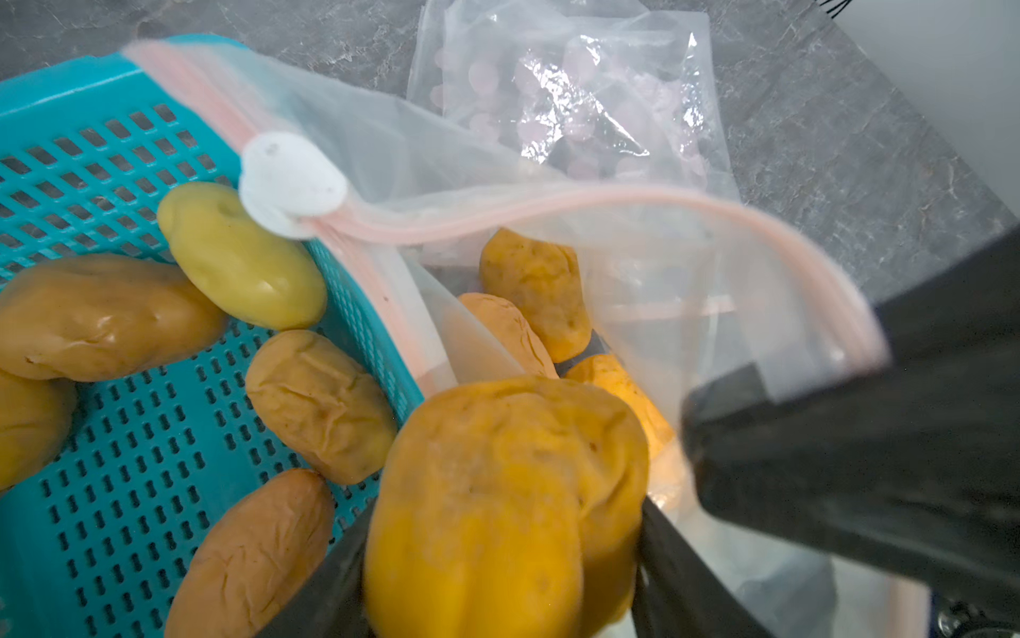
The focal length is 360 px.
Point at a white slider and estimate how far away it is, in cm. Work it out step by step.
Location: (292, 184)
Endpoints: (252, 217), (320, 149)
Size in the image = sqrt((320 - 252)^2 + (217 - 149)^2) = 96 px
True size ≈ 2.6 cm
Depth = focal length * true size / size in the image = 360 * 2.6 / 96 = 9.8 cm
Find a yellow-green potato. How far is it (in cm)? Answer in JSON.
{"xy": [253, 271], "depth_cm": 19.0}
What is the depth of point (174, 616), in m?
0.150
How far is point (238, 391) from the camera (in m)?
0.228
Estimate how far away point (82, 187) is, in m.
0.187
